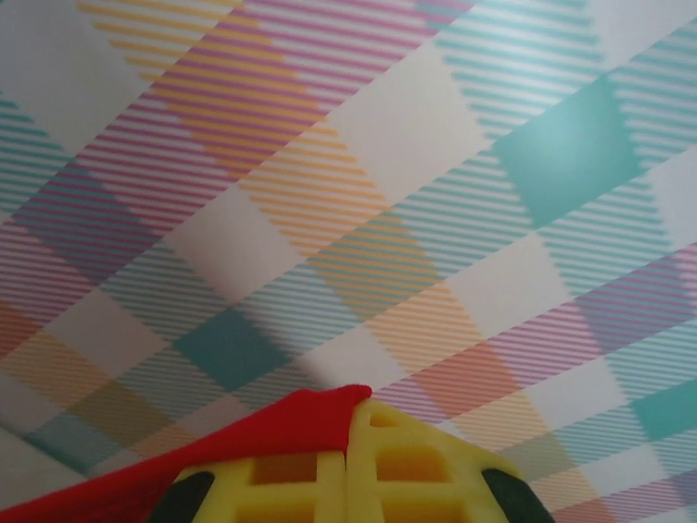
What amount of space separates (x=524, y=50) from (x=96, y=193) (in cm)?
33.3

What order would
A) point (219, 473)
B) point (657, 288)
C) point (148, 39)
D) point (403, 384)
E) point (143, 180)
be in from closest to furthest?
point (219, 473)
point (148, 39)
point (143, 180)
point (657, 288)
point (403, 384)

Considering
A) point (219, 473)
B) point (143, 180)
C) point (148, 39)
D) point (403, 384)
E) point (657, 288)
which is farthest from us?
point (403, 384)

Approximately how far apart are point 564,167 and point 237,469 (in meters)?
0.334

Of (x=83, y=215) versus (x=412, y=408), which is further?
(x=412, y=408)

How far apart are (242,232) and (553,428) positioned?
417mm

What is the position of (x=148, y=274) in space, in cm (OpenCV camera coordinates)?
(-17.3, 1.0, 38.1)

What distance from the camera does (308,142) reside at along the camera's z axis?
12.40 inches

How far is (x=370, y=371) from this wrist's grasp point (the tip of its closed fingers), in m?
0.361

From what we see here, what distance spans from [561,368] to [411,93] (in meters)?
0.323

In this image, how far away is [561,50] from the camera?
0.918ft

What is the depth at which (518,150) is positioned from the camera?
0.316 m

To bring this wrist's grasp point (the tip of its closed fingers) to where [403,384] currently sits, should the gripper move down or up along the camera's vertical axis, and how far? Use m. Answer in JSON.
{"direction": "down", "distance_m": 0.093}

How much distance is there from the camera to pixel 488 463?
6.6 cm

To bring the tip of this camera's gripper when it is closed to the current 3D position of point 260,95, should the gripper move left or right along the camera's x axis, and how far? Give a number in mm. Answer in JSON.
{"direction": "left", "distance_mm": 58}

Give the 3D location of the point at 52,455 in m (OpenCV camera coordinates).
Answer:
(-0.363, 0.242, 0.531)

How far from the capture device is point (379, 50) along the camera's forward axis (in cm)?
28.1

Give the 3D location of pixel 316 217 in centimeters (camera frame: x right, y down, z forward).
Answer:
(-2.1, -3.7, 34.8)

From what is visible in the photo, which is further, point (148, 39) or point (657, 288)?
point (657, 288)

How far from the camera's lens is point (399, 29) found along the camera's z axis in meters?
0.275

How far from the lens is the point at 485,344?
0.422 metres

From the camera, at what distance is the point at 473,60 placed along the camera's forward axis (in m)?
0.284

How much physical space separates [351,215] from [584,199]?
0.609 feet

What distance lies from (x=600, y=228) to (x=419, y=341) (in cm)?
18.7

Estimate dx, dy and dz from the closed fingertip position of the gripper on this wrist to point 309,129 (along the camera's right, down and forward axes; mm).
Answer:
(-24, -132, 217)

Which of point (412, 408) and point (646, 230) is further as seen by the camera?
point (412, 408)

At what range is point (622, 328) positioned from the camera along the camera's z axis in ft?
1.337
